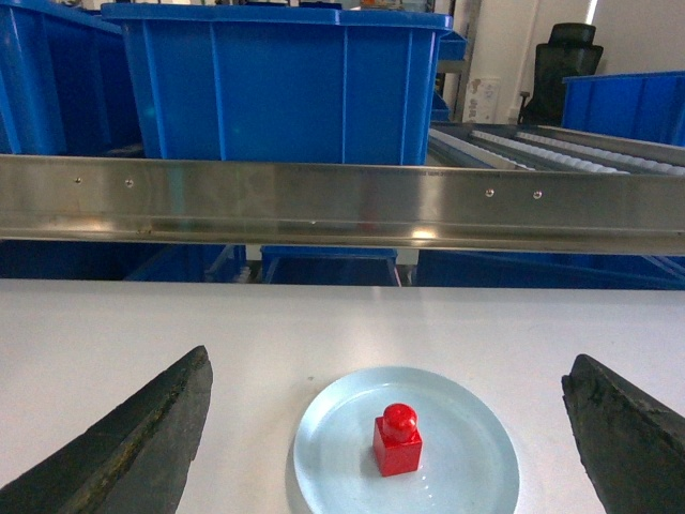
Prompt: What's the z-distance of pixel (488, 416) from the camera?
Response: ~38.6 centimetres

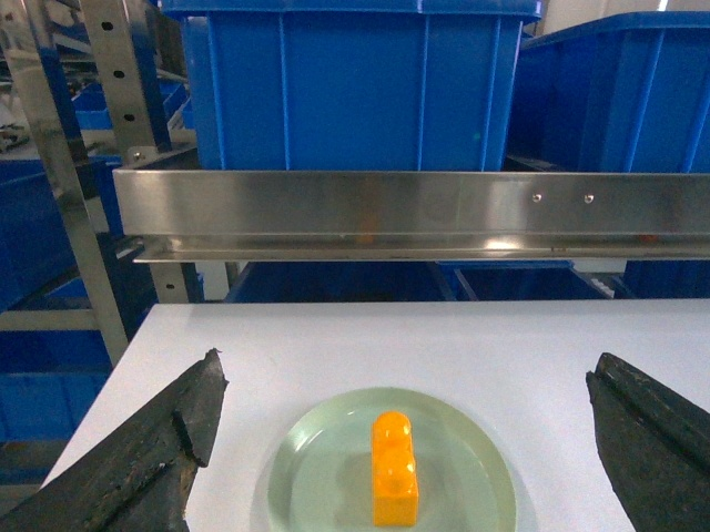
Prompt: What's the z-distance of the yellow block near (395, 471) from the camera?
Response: ~29.9 centimetres

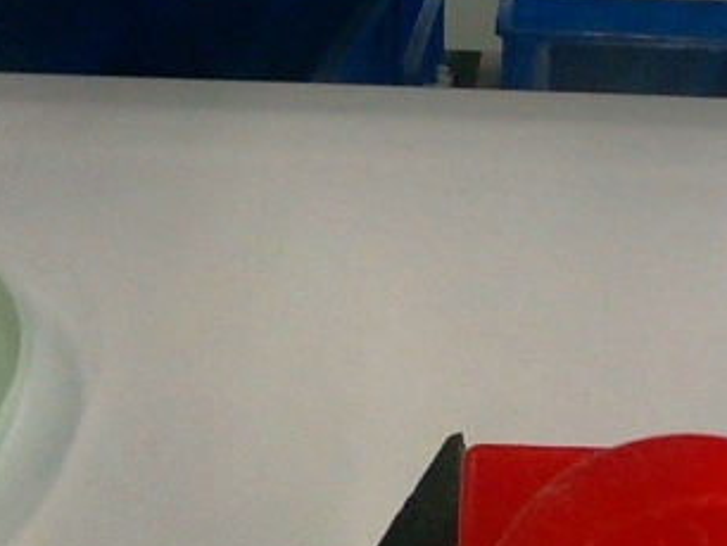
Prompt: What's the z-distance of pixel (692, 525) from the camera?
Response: ~6.3 centimetres

